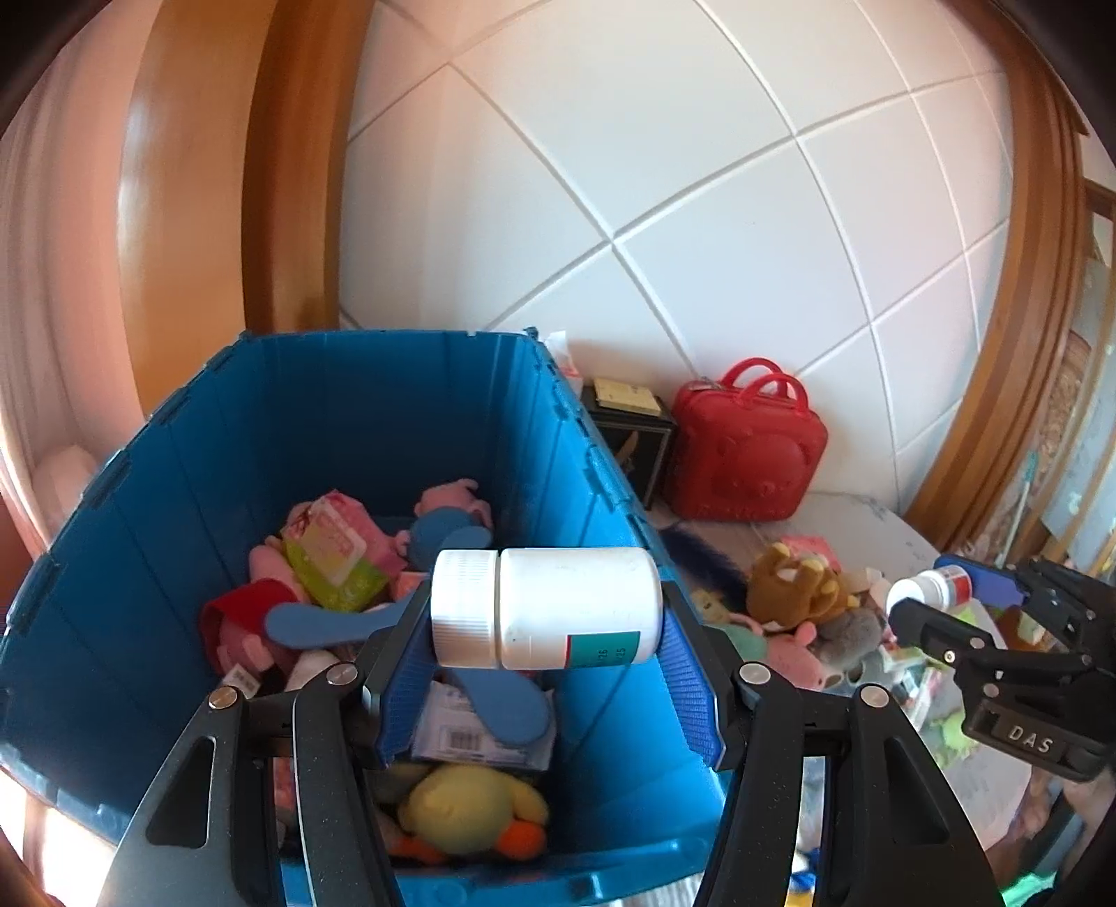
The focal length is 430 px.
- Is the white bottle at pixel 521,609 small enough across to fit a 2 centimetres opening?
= No.
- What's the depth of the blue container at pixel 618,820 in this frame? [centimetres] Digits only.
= 19.6
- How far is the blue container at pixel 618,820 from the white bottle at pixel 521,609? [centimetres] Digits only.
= 20.8
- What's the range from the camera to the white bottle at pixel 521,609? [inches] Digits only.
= 3.8
